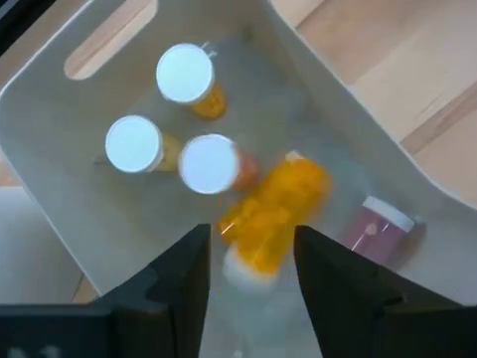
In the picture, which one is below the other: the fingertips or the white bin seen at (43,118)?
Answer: In the picture, the fingertips are below the white bin seen at (43,118).
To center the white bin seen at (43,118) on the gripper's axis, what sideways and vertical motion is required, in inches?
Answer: Shift 4.0 inches to the left and 1.2 inches up.
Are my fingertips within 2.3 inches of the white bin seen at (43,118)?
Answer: no
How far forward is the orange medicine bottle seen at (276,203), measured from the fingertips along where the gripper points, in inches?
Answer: Approx. 2.6 inches.
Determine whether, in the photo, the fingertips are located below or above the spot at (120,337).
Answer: The fingertips appear above the spot at (120,337) in the photo.
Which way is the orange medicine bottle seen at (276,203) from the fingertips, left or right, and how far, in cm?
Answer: 1.8 centimeters to the right or so.
